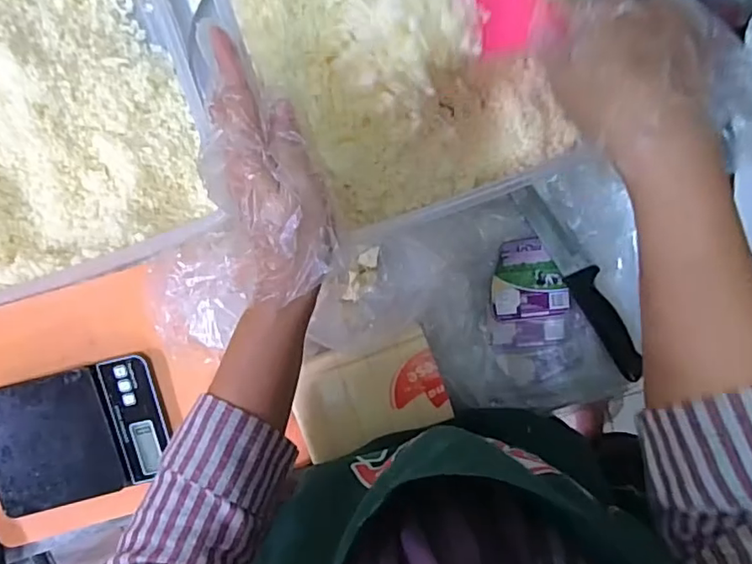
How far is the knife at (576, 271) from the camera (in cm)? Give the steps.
Opposite edges: (527, 186), (640, 377)
True size parallel to the image plane: about 21.8 cm
Size in the image = sqrt((640 - 527)^2 + (377 - 186)^2) = 222 px
Focal length: about 570 px
Distance from the camera = focal length * true size / size in the image = 570 * 21.8 / 222 = 56.0 cm
